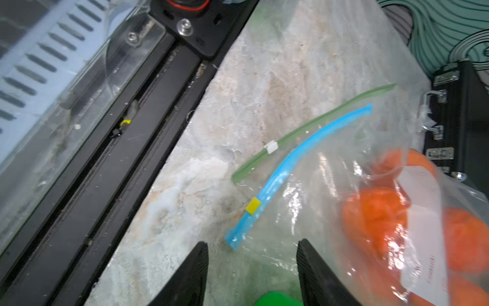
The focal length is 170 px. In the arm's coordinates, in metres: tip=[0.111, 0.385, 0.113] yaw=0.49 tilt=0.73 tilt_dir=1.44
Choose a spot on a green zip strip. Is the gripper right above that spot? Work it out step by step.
Green zip strip: at (240, 174)
Where the gripper would land: (206, 211)
Error right in the picture ≈ 0.038 m
Error up in the picture ≈ 0.037 m
Picture right, in the arm's axes = (cos(yaw), sin(yaw)) = (cos(0.49), sin(0.49)) = (0.882, 0.471)
Picture up, in the arm's axes = (-sin(yaw), cos(yaw)) = (-0.471, 0.882)
Move = error right · picture right + error up · picture up = 0.038 · (0.882, 0.471) + 0.037 · (-0.471, 0.882) = (0.016, 0.051) m
Goal = tip + move = (0.111, 0.385) + (0.016, 0.051) = (0.127, 0.436) m
Distance to move = √(0.016² + 0.051²) = 0.053 m
Lined up (within 0.02 m)? 0.053 ≥ 0.02, so no
